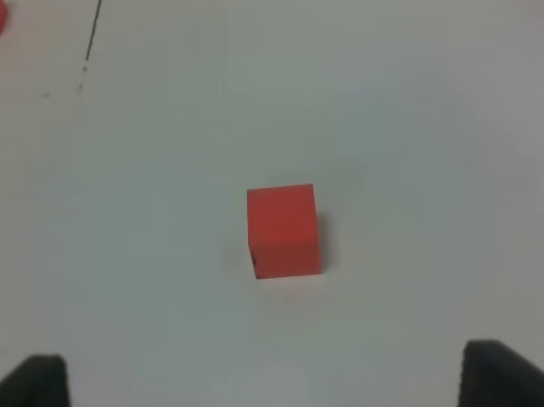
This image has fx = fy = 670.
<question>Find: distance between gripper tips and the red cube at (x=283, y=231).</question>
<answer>249 millimetres</answer>
